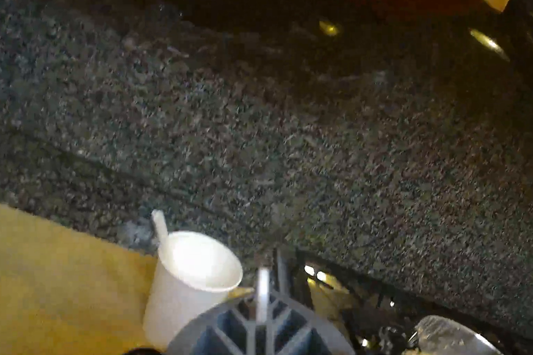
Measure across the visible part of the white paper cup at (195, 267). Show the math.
Physical size ~ 10.3 cm
Endpoints: (145, 309), (223, 244)
Size in pixels = sqrt((223 - 145)**2 + (309 - 244)**2) = 102 px
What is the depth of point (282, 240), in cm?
71.2
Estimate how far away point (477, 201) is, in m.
0.698
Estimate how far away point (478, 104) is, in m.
0.607
